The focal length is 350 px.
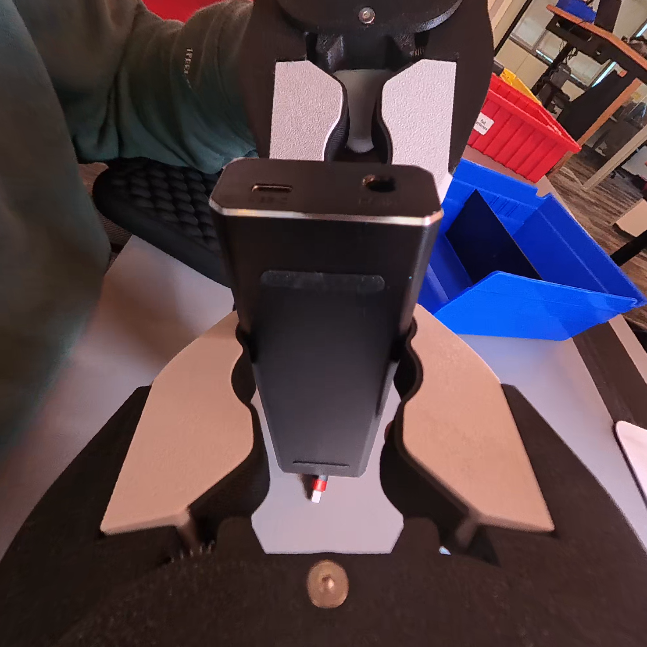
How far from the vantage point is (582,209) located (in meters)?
4.376

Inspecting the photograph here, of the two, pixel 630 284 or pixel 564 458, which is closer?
pixel 564 458

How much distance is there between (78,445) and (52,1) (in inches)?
10.91

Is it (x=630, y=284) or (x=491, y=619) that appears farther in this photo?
(x=630, y=284)

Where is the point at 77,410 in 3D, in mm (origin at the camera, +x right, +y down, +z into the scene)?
(-138, 49, 199)

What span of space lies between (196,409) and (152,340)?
18.3 centimetres

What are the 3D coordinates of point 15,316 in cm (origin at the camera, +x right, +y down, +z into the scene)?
(-16.2, -0.3, 18.8)

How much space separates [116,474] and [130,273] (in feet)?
0.777

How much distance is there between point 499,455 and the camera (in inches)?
2.80

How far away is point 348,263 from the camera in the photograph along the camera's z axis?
0.082 metres

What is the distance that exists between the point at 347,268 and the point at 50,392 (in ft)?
0.670

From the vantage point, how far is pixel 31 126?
0.209 m

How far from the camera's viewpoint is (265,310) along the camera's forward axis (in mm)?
95

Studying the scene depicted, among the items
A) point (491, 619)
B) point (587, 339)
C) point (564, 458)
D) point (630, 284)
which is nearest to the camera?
point (491, 619)

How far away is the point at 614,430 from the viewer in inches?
16.12

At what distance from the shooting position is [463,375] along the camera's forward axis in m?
0.094

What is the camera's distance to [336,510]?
8.79 inches

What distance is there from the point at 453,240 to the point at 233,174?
0.490 m

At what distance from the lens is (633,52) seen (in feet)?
7.890

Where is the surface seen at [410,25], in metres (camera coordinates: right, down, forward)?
(0.032, -0.107, 0.130)

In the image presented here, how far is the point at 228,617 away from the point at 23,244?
232 mm

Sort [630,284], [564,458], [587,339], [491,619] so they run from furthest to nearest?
[587,339] > [630,284] > [564,458] > [491,619]
